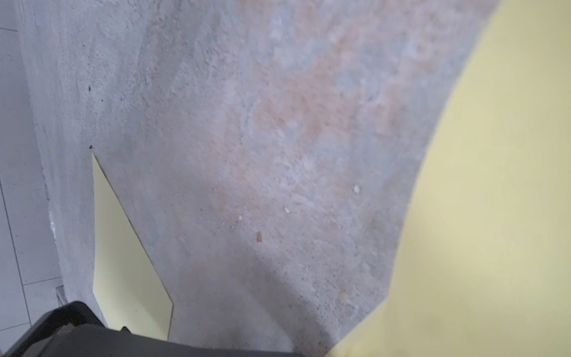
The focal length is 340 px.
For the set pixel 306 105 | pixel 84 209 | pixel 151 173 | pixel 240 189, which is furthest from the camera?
pixel 84 209

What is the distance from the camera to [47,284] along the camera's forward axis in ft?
1.935

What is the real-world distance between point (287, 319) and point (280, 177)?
4.4cm

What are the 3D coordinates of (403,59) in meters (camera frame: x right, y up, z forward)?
(0.025, 0.023, 0.070)

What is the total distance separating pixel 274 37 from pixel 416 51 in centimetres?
4.7

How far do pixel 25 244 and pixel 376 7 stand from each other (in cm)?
65.9

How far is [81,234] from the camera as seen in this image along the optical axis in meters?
0.371

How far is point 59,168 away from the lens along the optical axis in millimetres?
418

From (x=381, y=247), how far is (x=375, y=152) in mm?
21

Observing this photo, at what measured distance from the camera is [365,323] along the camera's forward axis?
8.2 cm

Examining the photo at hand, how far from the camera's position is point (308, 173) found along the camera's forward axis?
0.314 ft

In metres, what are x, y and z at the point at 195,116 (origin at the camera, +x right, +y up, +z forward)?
(-0.035, 0.022, 0.147)

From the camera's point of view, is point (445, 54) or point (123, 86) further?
point (123, 86)

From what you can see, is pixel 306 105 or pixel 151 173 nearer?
pixel 306 105

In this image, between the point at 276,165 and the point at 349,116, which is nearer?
the point at 349,116

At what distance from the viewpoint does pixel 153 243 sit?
205mm

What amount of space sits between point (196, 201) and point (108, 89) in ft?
0.387

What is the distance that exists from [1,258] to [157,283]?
0.491m

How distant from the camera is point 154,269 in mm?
208

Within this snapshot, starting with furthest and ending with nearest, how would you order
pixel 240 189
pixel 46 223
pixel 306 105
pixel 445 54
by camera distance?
pixel 46 223
pixel 240 189
pixel 306 105
pixel 445 54

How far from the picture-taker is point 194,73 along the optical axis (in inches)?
5.62

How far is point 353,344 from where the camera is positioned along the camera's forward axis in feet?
0.280

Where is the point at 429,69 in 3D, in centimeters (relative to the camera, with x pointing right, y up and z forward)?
(2.9, 2.0, 6.5)
